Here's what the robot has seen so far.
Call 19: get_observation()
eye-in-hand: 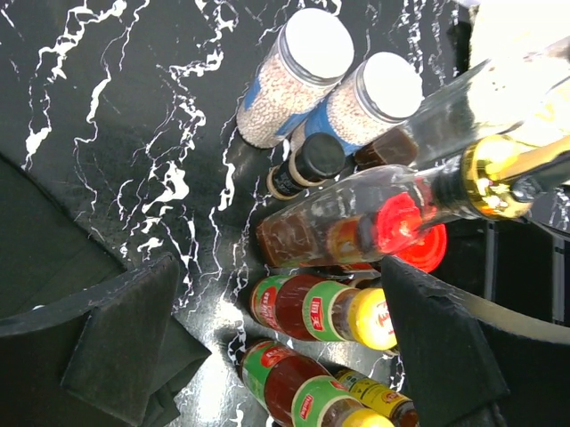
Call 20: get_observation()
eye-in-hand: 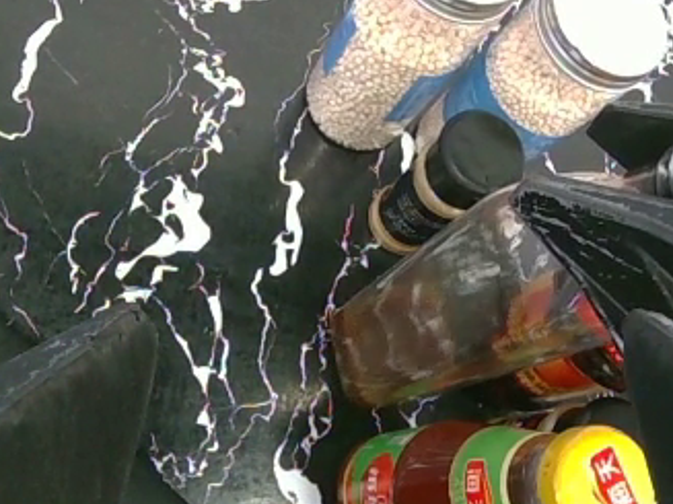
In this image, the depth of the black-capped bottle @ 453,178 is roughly 33.5 cm.
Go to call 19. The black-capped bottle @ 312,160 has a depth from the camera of 28.8 cm.
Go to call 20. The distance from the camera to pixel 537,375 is 36.1 cm.
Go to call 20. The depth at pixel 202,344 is 39.0 cm.
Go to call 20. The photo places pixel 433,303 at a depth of 29.9 cm.
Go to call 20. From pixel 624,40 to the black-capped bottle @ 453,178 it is 9.1 cm.
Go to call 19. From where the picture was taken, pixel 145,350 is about 11.1 cm away.
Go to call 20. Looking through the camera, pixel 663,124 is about 19.7 cm away.
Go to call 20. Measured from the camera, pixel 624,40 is 31.9 cm away.
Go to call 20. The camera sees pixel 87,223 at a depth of 38.9 cm.
